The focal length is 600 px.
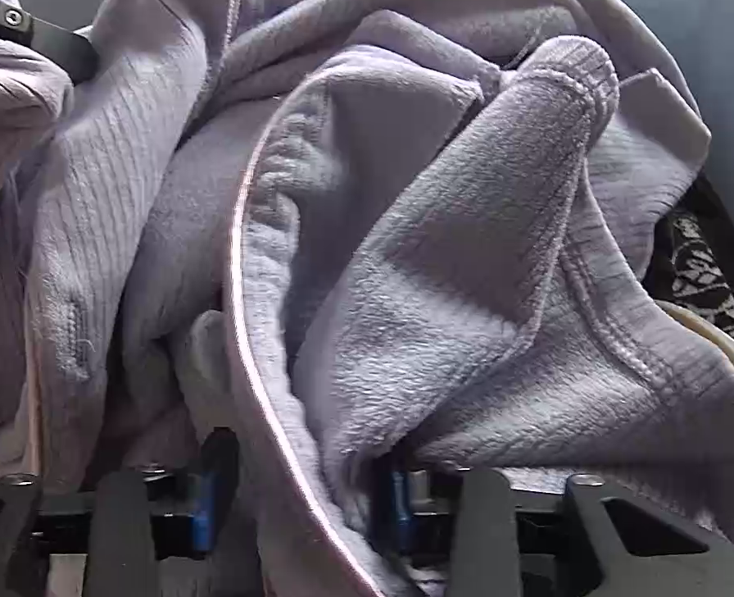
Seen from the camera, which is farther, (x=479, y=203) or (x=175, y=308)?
(x=175, y=308)

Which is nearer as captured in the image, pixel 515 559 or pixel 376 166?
pixel 515 559

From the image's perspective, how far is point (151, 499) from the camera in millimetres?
86

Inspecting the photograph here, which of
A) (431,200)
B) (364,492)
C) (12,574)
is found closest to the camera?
(12,574)

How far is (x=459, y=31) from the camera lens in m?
0.18

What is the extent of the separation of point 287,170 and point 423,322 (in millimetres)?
45

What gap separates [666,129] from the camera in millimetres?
211

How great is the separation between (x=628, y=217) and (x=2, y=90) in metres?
0.20

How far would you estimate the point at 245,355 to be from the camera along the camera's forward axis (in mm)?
114

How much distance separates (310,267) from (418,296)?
28 mm

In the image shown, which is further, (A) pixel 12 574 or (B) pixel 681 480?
(B) pixel 681 480

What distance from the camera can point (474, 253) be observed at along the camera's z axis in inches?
4.98

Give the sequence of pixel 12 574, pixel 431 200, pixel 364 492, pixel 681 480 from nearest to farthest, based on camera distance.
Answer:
pixel 12 574, pixel 364 492, pixel 431 200, pixel 681 480

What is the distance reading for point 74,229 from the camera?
0.14 m

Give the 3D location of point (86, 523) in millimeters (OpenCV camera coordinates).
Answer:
(-39, 33, 78)

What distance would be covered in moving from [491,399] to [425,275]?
3.1cm

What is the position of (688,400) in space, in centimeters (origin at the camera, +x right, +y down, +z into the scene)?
(8.1, 2.5, 13.8)

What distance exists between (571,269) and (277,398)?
76 mm

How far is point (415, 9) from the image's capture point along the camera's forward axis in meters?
0.18

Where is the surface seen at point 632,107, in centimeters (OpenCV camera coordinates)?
(10.1, -7.0, 20.8)

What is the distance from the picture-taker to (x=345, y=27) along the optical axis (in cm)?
18.1

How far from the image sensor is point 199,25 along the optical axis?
17.8cm

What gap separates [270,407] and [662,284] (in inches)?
9.27
